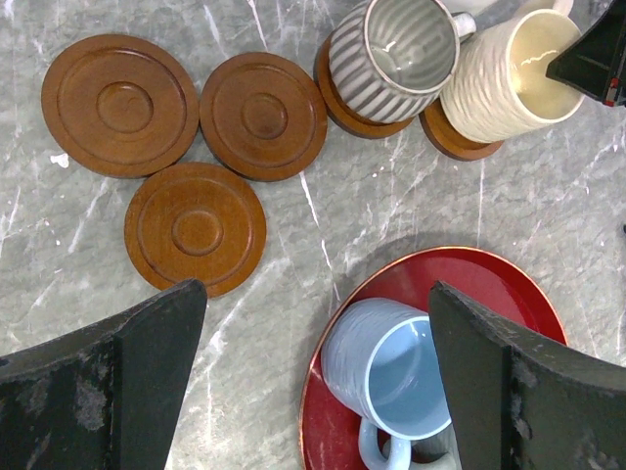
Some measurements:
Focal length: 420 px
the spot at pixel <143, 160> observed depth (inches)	13.0
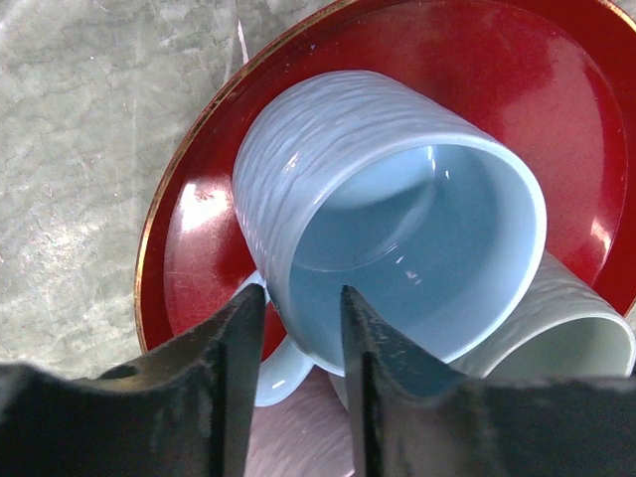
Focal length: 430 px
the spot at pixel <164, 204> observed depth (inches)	6.8
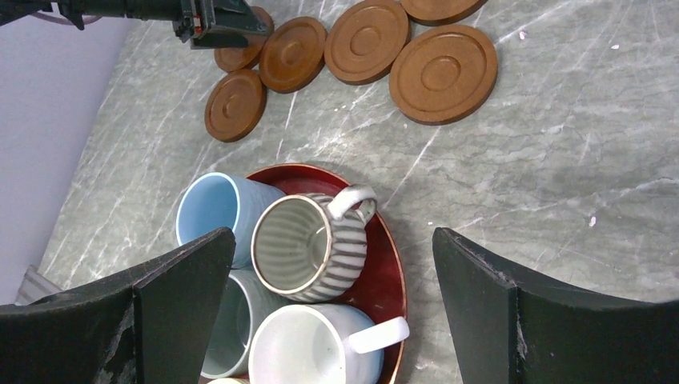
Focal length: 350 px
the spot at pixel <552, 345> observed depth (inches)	2.5
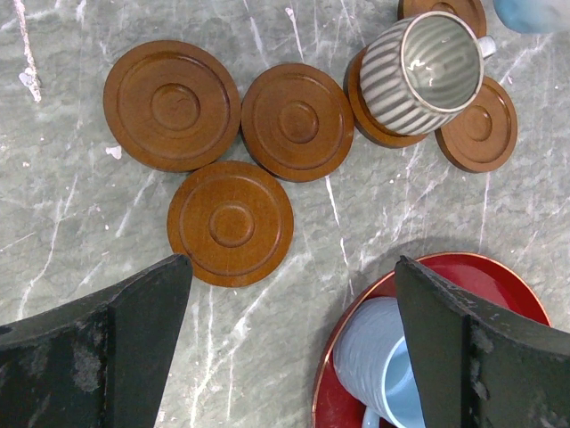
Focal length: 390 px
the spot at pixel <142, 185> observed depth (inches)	12.9
